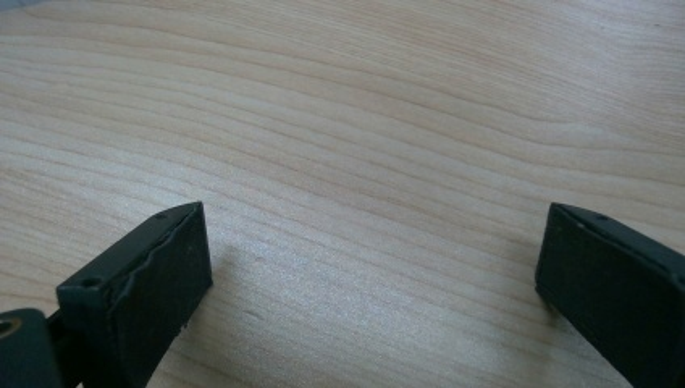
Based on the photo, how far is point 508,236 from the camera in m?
0.10

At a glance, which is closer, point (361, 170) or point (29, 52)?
point (361, 170)

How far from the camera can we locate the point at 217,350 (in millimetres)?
87

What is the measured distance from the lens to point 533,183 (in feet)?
0.36

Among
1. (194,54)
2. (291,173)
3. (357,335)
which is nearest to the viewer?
(357,335)

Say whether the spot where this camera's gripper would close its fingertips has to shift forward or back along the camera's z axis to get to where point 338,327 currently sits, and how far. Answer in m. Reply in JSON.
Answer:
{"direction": "back", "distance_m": 0.023}

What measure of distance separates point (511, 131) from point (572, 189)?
0.086 ft

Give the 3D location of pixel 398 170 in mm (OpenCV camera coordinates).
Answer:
(18, -8, 111)

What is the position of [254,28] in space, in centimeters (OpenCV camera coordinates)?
(-3.5, -6.8, 14.2)

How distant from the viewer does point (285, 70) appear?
13.1 centimetres

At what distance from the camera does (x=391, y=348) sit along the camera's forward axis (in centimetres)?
8.8

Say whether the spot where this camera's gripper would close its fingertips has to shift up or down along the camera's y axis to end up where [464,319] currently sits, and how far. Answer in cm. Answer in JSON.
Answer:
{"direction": "down", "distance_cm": 2.4}

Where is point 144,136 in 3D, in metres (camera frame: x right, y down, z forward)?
(-0.066, -0.020, 0.117)

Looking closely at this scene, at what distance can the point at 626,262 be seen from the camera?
0.06 meters

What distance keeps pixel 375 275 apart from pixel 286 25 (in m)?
0.11

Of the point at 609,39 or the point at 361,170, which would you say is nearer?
the point at 361,170

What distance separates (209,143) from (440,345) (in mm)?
92

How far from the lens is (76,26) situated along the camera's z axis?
0.14m

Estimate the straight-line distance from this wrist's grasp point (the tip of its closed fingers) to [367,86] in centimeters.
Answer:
5.0

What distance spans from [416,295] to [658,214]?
7.8 centimetres

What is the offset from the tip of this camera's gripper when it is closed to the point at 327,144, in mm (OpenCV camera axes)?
(-14, -25, 3)

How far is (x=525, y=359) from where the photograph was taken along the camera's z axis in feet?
0.28

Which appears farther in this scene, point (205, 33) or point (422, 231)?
point (205, 33)

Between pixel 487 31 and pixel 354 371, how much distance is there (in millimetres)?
134

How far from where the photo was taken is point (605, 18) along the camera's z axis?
5.67 inches

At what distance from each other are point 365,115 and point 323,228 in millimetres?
44

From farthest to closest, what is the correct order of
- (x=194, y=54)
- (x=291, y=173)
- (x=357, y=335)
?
(x=194, y=54) → (x=291, y=173) → (x=357, y=335)
